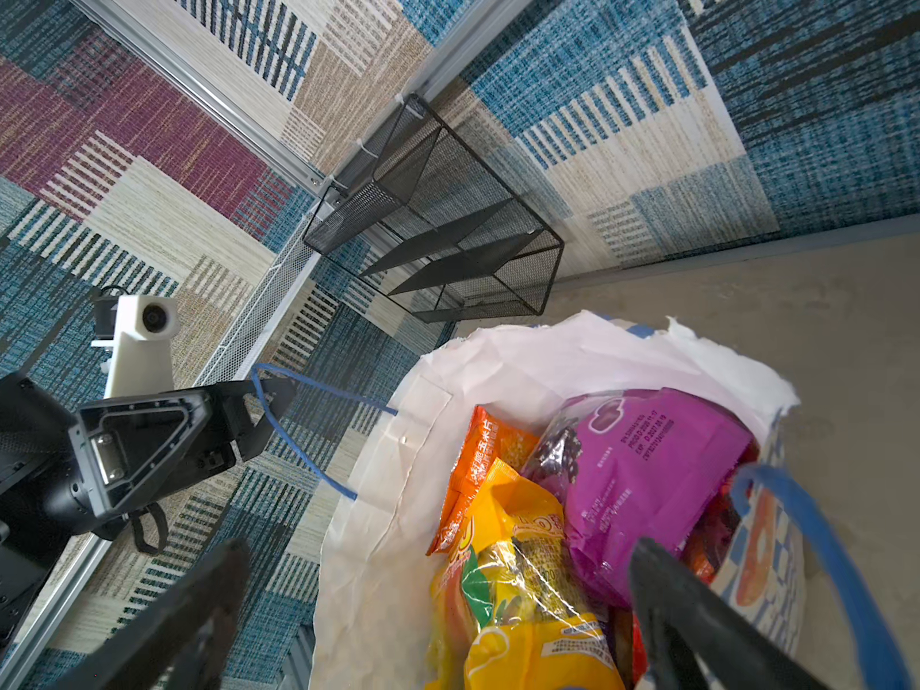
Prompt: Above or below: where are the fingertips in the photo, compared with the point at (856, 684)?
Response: In the photo, the fingertips are above the point at (856, 684).

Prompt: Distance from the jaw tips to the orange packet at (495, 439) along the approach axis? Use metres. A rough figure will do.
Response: 0.21 m forward.

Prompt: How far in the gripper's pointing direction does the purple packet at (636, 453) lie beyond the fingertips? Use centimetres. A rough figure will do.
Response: Approximately 13 cm.

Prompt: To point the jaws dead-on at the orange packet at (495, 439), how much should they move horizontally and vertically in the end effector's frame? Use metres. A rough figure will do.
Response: The sideways and vertical offset from the gripper's axis to the orange packet at (495, 439) is 0.06 m right and 0.14 m down.

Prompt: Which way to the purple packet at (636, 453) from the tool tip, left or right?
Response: Confirmed: right.

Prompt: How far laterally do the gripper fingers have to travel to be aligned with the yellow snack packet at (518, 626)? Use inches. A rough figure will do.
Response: For the yellow snack packet at (518, 626): 2 in right.

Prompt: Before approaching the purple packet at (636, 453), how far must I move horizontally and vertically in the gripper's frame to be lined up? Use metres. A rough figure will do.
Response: The in-plane displacement from the gripper axis to the purple packet at (636, 453) amounts to 0.13 m right and 0.09 m down.

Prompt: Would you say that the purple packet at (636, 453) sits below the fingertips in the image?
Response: No.

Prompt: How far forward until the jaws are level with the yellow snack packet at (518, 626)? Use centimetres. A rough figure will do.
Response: The yellow snack packet at (518, 626) is 8 cm ahead.

